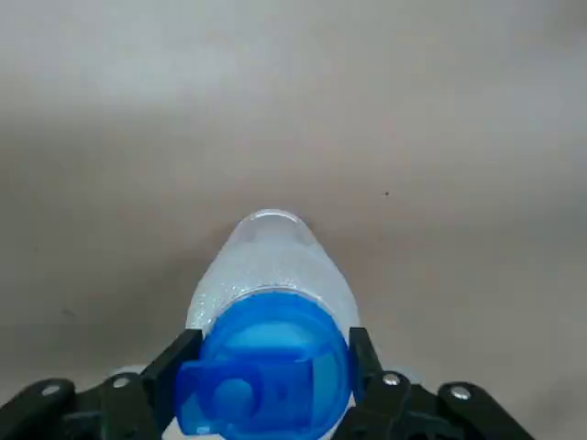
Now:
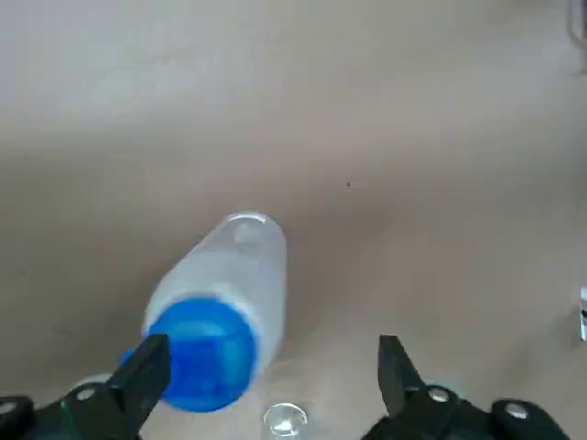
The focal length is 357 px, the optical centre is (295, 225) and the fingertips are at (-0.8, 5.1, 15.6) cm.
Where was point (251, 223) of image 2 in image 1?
[286, 220]
